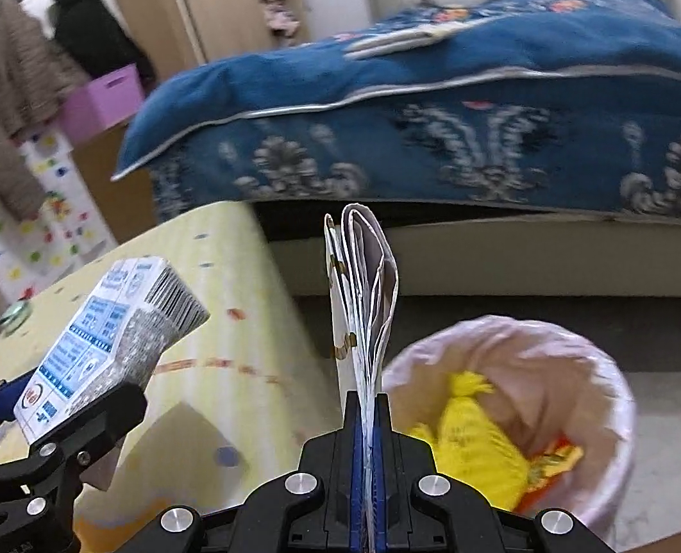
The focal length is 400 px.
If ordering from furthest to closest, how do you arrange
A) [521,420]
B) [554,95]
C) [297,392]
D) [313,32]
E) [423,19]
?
[313,32]
[423,19]
[521,420]
[554,95]
[297,392]

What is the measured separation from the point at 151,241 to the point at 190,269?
0.545 ft

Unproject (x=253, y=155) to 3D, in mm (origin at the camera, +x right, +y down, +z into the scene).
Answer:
(-139, -194, 602)

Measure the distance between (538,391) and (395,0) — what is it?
2346mm

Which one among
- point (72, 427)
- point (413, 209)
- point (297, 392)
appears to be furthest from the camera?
point (413, 209)

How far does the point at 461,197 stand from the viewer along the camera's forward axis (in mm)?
526

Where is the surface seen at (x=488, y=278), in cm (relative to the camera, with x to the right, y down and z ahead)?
(24.8, 0.1, 63.3)

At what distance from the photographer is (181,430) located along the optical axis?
0.728ft

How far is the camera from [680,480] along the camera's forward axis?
0.381 m

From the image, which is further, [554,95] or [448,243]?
[448,243]

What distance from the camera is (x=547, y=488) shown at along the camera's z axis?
359mm

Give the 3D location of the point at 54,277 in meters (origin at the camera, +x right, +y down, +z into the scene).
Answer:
(-1.252, -0.027, 1.396)

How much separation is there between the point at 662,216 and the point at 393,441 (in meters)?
0.566

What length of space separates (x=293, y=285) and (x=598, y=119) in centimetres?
60.2

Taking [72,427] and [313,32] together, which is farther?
[313,32]

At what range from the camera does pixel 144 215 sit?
1.536m

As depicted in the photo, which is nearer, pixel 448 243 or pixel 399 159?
pixel 399 159

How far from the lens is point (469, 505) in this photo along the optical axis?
67 millimetres

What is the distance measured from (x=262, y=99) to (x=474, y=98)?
28.9cm

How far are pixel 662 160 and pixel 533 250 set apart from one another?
25.7 cm

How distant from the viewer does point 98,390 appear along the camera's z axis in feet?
0.427

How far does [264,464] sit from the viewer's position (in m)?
0.218

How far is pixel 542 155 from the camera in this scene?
443 mm
